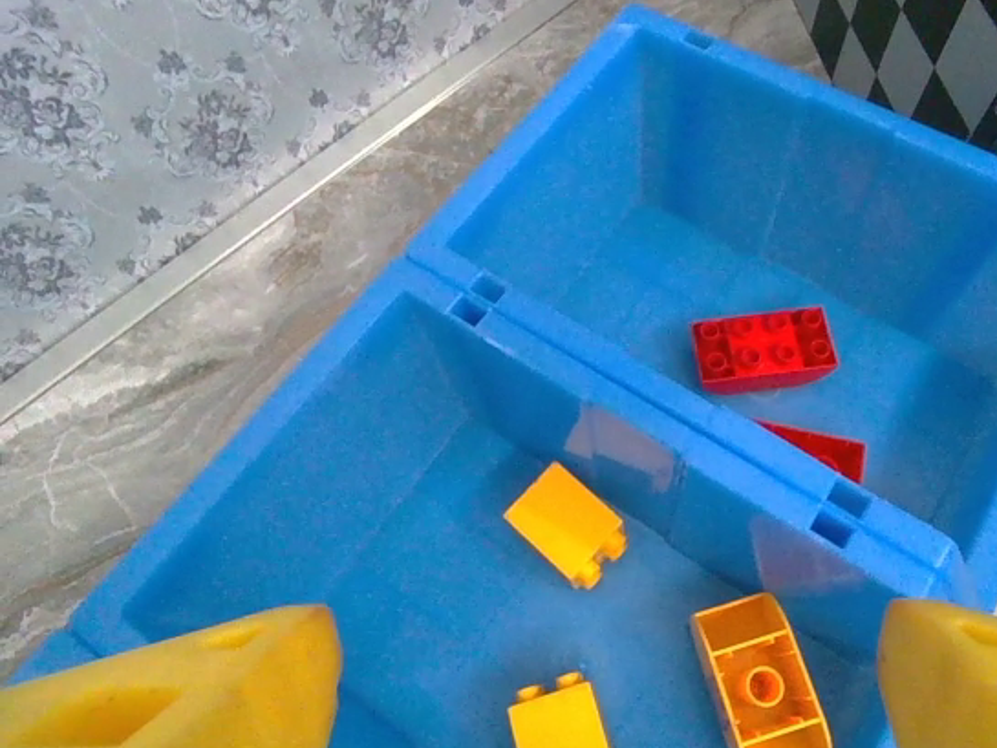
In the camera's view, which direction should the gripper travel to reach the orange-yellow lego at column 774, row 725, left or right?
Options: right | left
right
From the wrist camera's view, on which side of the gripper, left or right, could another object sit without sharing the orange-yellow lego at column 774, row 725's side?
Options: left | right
left
